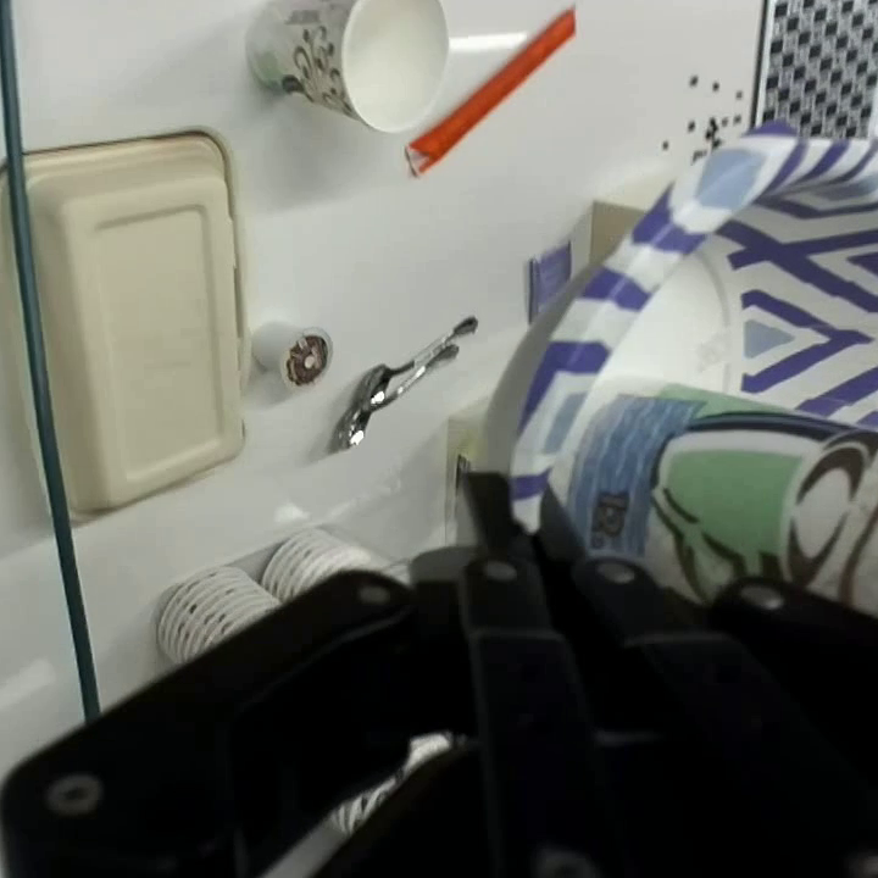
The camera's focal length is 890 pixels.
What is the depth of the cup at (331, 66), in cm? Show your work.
Actual span ≈ 12.6 cm
Opposite edges: (250, 66), (444, 66)
Span in pixels = 444 - 250 = 194 px
Distance = focal length × actual span / span in pixels = 890 × 12.6 / 194 = 57.8 cm
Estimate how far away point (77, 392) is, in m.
0.52
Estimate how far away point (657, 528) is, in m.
0.18
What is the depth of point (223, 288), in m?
0.55
